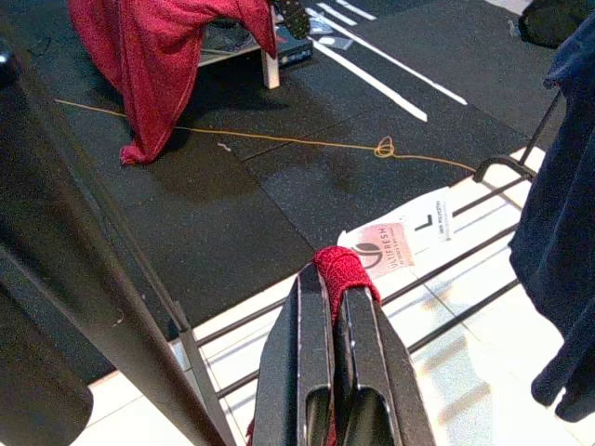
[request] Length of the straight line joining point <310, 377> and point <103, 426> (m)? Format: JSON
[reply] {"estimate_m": 0.857}
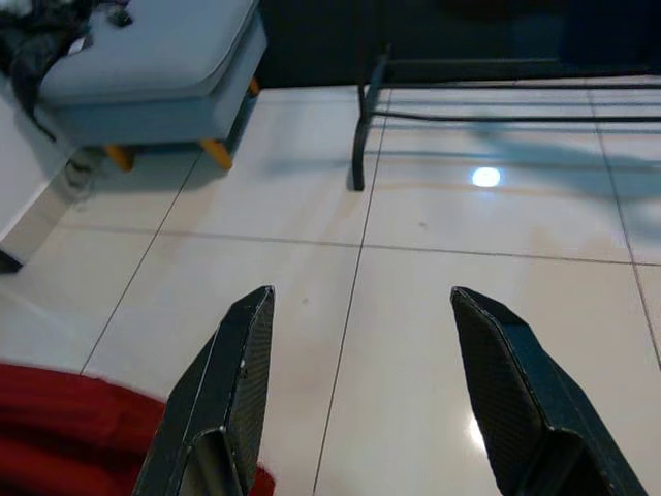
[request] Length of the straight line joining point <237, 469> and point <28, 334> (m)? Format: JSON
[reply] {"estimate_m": 1.134}
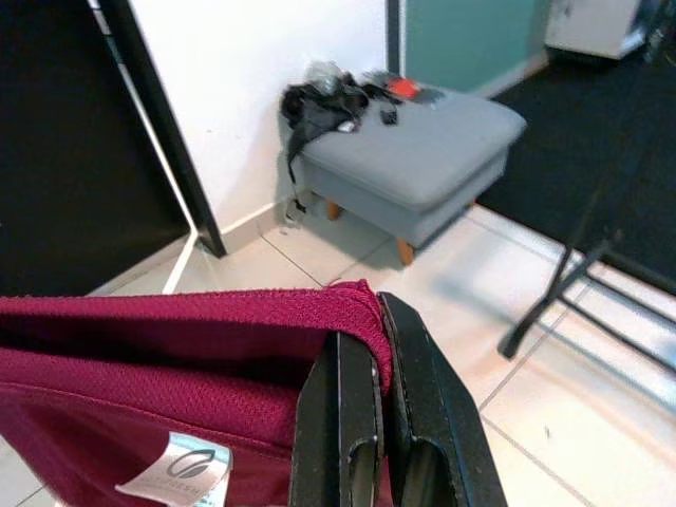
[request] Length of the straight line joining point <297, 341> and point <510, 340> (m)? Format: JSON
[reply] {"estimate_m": 1.041}
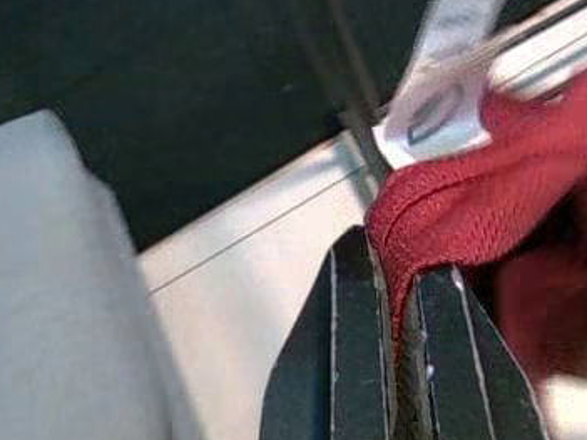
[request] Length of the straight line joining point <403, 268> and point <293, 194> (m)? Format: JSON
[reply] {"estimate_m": 1.022}
